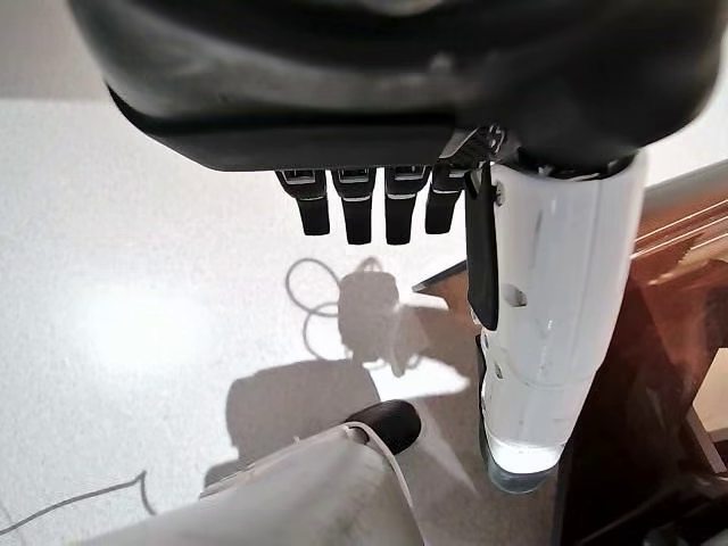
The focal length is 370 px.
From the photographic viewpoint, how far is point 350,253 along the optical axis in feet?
1.812

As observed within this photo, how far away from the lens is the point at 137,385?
1.582 feet

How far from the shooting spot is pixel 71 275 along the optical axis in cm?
52.4

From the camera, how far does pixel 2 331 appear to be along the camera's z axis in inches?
19.59

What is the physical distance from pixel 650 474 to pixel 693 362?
0.561ft

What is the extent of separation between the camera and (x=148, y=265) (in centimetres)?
53.1

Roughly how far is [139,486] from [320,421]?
9.04 inches

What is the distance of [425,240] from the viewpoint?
56.7 cm

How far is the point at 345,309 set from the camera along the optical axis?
52.3cm

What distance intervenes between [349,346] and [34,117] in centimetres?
63.6

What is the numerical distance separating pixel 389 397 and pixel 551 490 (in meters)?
0.233

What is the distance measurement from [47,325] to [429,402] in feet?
1.738

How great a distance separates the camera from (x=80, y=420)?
0.468 metres

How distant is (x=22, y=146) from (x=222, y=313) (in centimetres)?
43.9

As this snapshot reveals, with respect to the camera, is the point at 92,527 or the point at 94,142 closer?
the point at 92,527

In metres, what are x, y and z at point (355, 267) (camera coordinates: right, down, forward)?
(-0.029, 0.002, 0.545)

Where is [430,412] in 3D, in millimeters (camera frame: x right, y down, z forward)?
(74, 193, 486)

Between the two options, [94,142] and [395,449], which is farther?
[94,142]

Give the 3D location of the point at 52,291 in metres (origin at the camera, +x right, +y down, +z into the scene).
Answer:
(-0.452, 0.036, 0.516)

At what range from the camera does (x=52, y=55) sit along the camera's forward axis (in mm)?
635
